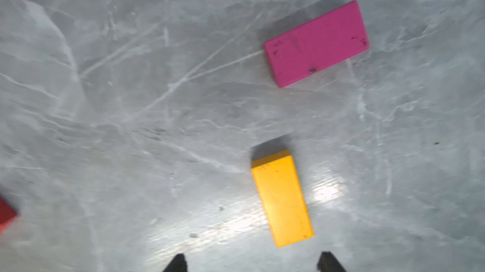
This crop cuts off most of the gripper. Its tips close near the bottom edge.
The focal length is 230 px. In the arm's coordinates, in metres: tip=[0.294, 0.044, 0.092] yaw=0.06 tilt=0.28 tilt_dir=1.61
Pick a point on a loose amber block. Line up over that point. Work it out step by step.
Loose amber block: at (281, 199)
Going straight down, the gripper lands at: (256, 192)
Gap right in the image ≈ 0.018 m
Gap up in the image ≈ -0.005 m
Image right, in the arm's axes = (cos(yaw), sin(yaw)) = (cos(0.06), sin(0.06)) = (0.998, 0.060)
Image up, in the arm's axes = (-sin(yaw), cos(yaw)) = (-0.060, 0.998)
Move = gap right × image right + gap up × image up = 0.018 × (0.998, 0.060) + (-0.005) × (-0.060, 0.998) = (0.018, -0.004) m
Target = tip + move = (0.294, 0.044) + (0.018, -0.004) = (0.312, 0.040) m
Distance to move = √(0.018² + (-0.004)²) = 0.018 m
Already lined up (within 0.02 m)? 0.018 < 0.02, so yes
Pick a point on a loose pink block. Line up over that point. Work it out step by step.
Loose pink block: at (317, 43)
Going straight down, the gripper lands at: (256, 192)
Gap right in the image ≈ 0.037 m
Gap up in the image ≈ 0.092 m
Image right, in the arm's axes = (cos(yaw), sin(yaw)) = (cos(0.06), sin(0.06)) = (0.998, 0.060)
Image up, in the arm's axes = (-sin(yaw), cos(yaw)) = (-0.060, 0.998)
Move = gap right × image right + gap up × image up = 0.037 × (0.998, 0.060) + 0.092 × (-0.060, 0.998) = (0.031, 0.094) m
Target = tip + move = (0.294, 0.044) + (0.031, 0.094) = (0.325, 0.138) m
Distance to move = √(0.031² + 0.094²) = 0.099 m
Already lined up (within 0.02 m)? 0.099 ≥ 0.02, so no
